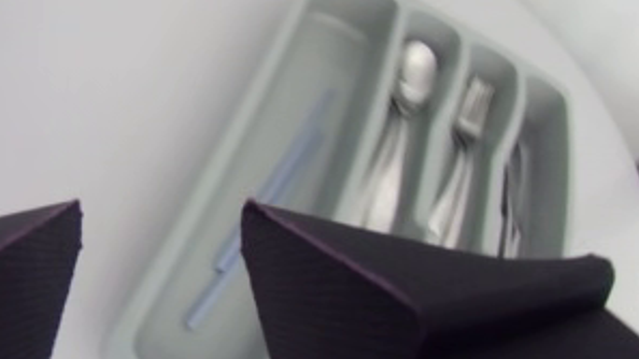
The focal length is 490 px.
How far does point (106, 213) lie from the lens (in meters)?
0.29

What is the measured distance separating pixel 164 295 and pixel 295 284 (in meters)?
0.21

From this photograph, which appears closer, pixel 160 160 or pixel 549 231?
pixel 160 160

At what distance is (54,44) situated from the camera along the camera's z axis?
32.7cm

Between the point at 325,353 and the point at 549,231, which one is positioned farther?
the point at 549,231

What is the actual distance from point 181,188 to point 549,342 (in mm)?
286

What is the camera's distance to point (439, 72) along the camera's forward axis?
16.71 inches

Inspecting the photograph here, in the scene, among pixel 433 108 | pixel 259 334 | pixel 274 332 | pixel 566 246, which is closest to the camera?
pixel 274 332

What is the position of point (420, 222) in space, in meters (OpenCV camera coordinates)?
(0.073, 0.032, 0.343)

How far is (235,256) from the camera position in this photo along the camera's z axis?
1.007 feet

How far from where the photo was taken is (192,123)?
0.34m

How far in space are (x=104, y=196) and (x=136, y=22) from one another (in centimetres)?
15.8

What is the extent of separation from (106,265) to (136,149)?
0.09m

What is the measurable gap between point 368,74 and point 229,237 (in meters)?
0.17

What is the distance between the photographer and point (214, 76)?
0.37m

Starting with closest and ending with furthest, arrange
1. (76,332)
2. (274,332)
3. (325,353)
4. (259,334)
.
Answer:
(325,353)
(274,332)
(76,332)
(259,334)

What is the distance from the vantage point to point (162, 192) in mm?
311

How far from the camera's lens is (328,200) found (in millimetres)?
324

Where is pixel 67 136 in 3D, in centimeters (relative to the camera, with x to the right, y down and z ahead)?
(-17.0, -2.6, 30.1)

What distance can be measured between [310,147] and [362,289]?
0.30m

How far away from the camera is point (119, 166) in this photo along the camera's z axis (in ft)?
1.01

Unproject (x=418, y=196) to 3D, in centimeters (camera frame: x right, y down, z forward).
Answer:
(7.3, 1.4, 35.6)
